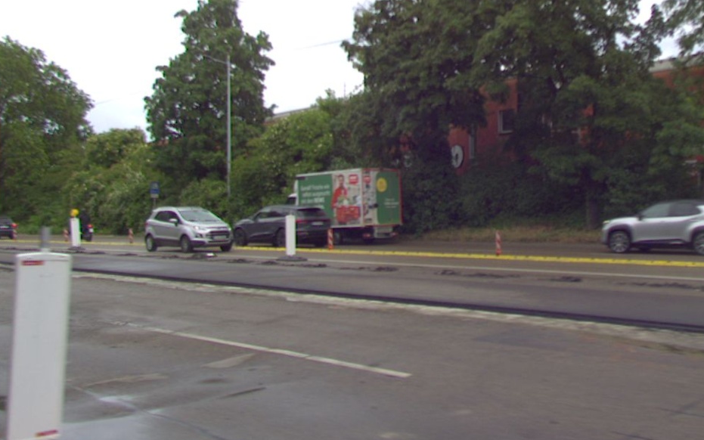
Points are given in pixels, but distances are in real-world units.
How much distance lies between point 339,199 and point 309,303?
1699 cm

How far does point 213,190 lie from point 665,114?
2706 centimetres

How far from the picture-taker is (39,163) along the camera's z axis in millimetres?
72160

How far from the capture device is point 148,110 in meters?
48.2

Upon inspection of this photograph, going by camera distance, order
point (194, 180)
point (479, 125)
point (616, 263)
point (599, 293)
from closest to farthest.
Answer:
1. point (599, 293)
2. point (616, 263)
3. point (479, 125)
4. point (194, 180)

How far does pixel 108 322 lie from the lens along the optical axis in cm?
1207

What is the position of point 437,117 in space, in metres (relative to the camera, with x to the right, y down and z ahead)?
(3.33, -3.86, 28.92)

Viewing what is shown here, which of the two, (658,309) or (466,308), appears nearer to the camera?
(658,309)

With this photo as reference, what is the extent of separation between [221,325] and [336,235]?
683 inches

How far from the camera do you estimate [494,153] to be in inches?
1218

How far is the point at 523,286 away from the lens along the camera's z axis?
44.4 ft

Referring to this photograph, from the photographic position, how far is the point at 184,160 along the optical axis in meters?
46.5

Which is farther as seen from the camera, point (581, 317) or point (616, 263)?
point (616, 263)

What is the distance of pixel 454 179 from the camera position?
103 feet

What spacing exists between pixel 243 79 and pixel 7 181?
133ft

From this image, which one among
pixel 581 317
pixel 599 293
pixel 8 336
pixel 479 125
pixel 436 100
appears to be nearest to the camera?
pixel 581 317

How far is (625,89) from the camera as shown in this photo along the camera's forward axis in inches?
941

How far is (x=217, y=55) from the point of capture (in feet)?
148

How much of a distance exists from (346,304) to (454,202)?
62.8 ft

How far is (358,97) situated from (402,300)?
2690 cm

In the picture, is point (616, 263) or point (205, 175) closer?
point (616, 263)

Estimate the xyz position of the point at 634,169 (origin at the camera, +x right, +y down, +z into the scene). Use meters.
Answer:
(11.46, -1.98, 29.31)

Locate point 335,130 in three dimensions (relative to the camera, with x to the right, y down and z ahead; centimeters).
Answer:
(-73, -436, 3800)
